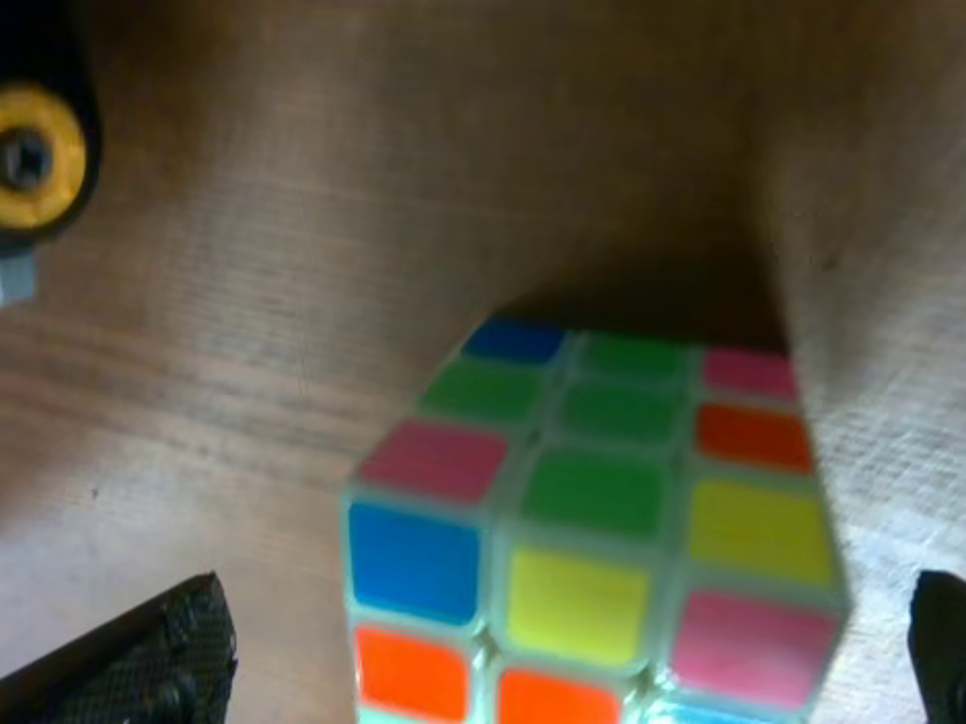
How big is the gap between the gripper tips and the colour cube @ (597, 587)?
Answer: About 27 millimetres.
